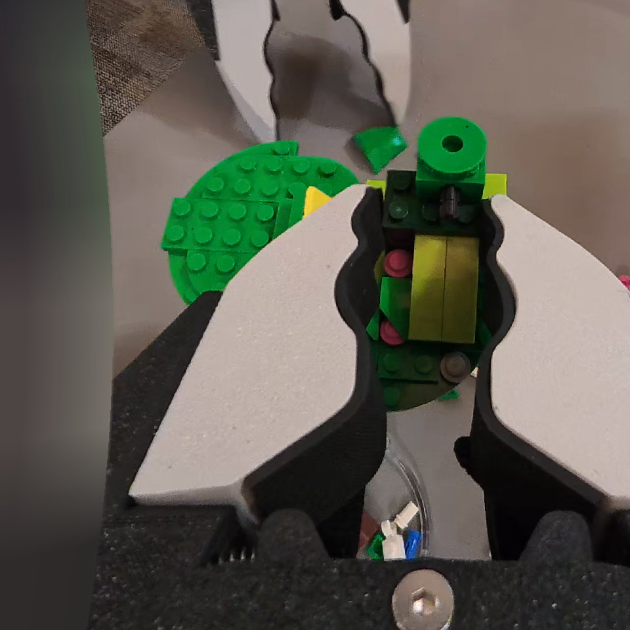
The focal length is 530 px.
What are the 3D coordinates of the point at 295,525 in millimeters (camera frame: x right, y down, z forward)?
(-1, 22, 64)

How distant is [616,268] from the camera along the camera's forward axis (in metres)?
0.230

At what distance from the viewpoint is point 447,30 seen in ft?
1.013

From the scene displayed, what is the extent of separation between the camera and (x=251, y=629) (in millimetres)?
54

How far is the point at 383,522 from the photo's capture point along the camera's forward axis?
0.739 feet

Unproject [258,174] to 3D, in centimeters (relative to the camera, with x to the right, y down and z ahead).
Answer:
(-1.5, -4.3, 16.2)

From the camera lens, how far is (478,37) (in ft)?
0.987

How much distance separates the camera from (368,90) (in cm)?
30.7

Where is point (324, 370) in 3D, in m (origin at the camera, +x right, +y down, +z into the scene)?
(0.003, 0.007, 0.081)

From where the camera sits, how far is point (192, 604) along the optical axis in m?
0.057

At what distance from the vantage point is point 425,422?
0.765 ft

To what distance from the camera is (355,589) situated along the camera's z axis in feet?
0.180
